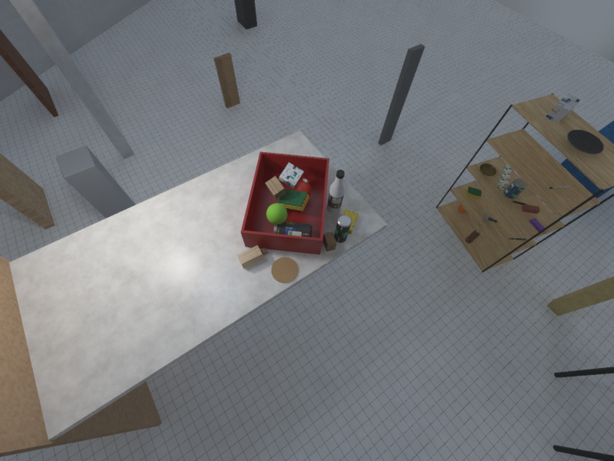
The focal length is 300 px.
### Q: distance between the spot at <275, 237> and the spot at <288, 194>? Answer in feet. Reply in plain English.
~0.7 feet

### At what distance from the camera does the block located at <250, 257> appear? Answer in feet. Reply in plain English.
About 3.6 feet.

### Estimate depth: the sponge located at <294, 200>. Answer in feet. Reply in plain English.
Roughly 3.9 feet from the viewpoint.

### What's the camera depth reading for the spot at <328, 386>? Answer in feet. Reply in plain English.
It's 5.5 feet away.

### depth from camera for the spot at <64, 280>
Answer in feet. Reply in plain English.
Approximately 3.6 feet.

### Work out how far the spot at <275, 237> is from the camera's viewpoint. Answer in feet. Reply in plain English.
About 3.6 feet from the camera.

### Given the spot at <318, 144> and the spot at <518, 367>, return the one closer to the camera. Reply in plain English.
Should be the spot at <518, 367>.

